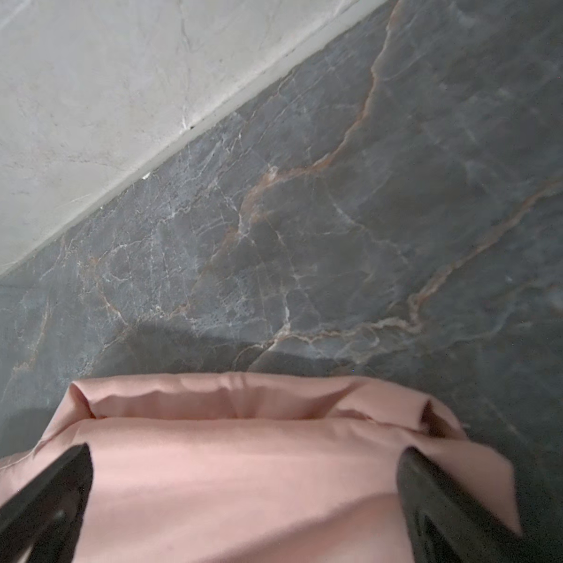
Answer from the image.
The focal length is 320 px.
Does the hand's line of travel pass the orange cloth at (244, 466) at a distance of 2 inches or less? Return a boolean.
True

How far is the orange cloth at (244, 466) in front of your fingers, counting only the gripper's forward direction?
1.5 centimeters.

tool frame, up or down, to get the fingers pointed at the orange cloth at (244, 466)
Down.

